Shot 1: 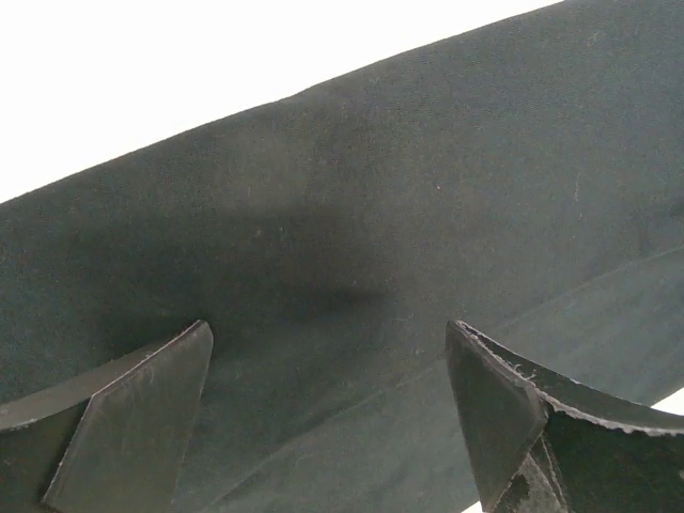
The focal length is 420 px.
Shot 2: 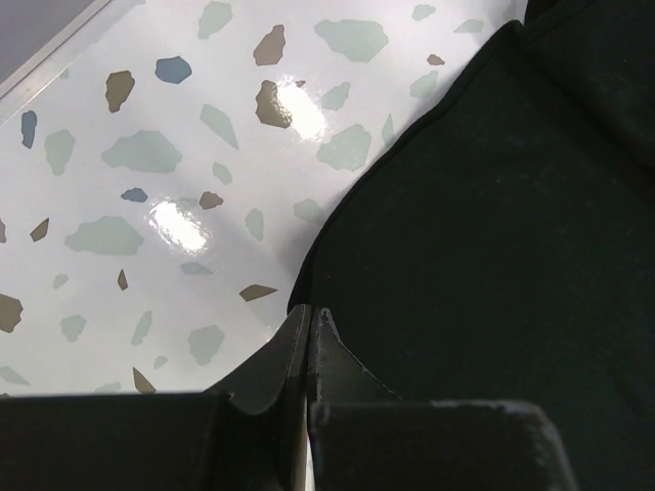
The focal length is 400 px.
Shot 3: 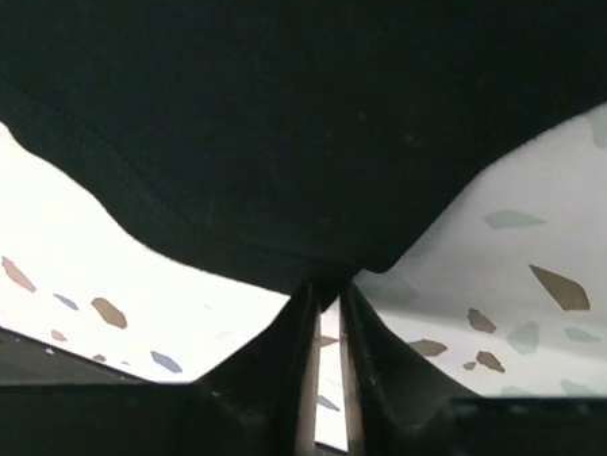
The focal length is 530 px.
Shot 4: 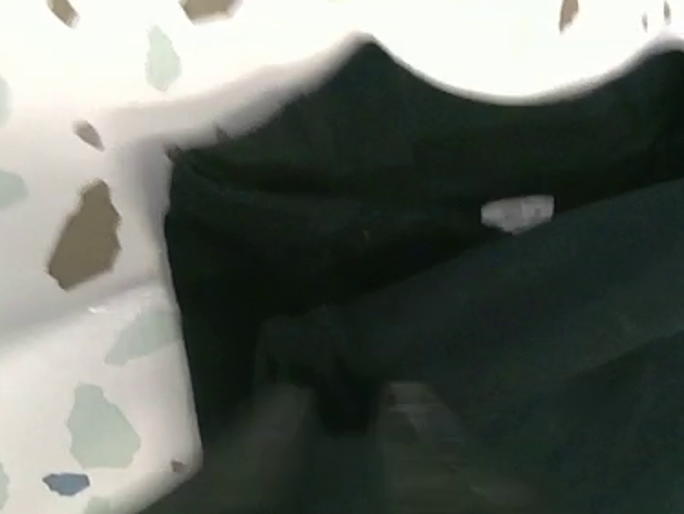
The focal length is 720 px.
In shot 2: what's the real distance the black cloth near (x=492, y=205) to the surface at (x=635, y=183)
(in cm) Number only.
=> 8.6
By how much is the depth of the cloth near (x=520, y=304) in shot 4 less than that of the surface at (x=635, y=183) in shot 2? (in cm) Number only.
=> 3.3
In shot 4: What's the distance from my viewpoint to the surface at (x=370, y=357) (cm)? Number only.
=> 16.9
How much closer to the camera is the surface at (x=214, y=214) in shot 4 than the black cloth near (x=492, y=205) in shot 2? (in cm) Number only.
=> 4.0
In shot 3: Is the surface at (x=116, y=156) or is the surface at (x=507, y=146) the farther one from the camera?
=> surface at (x=116, y=156)
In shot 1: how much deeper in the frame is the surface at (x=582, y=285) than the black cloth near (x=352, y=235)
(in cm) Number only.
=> 5.6
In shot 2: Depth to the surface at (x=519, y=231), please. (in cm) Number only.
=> 21.7
